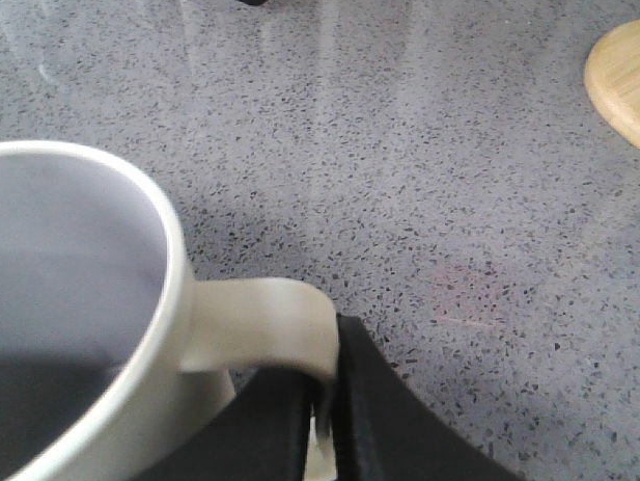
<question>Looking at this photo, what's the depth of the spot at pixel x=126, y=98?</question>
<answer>around 27.5cm</answer>
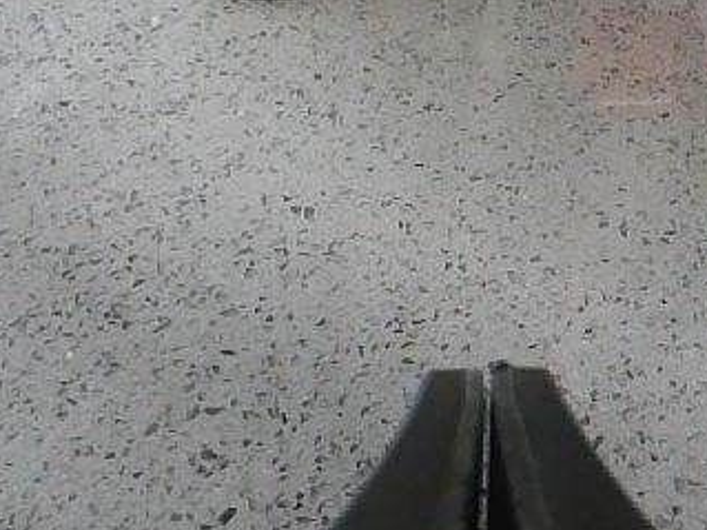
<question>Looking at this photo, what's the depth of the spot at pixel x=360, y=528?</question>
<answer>around 8.3cm</answer>
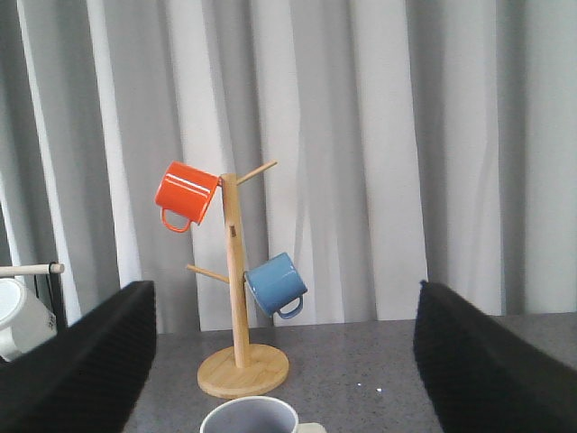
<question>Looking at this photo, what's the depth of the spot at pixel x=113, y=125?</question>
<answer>around 73.3cm</answer>
